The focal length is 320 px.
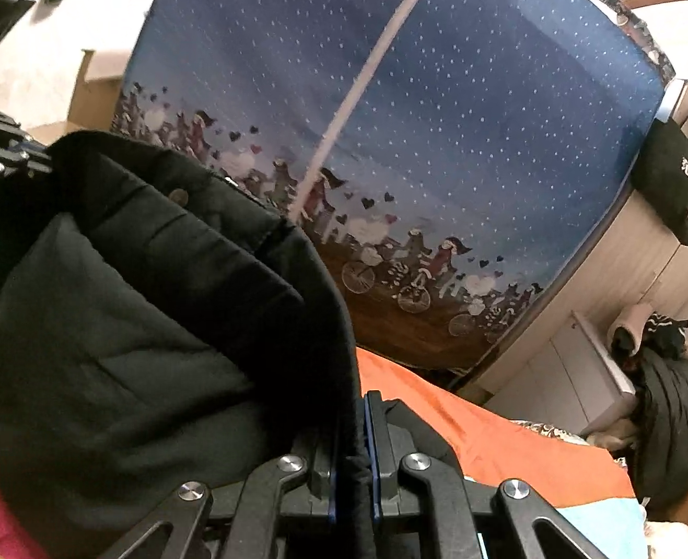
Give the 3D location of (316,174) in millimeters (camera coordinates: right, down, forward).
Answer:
(-65, -249, 735)

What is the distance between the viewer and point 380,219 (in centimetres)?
77.0

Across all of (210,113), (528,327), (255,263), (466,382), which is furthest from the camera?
(466,382)

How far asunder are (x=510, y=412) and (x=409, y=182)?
864 mm

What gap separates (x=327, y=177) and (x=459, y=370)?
79.9cm

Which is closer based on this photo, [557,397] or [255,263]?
[255,263]

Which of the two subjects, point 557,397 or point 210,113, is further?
point 557,397

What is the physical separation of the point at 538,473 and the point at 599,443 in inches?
17.56

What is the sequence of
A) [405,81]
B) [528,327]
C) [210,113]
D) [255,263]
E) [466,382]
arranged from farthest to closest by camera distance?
[466,382]
[528,327]
[210,113]
[405,81]
[255,263]

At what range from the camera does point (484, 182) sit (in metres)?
0.72

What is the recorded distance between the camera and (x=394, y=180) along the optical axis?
28.63 inches

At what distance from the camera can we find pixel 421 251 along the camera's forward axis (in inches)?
31.83

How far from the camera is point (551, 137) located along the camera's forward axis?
635 mm

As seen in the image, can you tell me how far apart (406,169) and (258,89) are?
1.340 feet

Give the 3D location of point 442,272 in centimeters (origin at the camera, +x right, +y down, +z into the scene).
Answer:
(26.3, -2.2, 84.0)

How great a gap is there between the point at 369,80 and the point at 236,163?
14.95 inches

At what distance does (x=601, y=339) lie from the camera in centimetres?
76.8

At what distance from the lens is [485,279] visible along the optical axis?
2.796ft

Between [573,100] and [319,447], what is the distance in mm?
933

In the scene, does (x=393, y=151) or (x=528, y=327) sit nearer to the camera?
(x=393, y=151)

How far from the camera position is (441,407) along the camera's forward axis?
41.4 cm

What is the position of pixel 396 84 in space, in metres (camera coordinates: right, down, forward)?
(0.116, -0.454, 0.640)

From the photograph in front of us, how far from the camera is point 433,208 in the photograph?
75.1cm
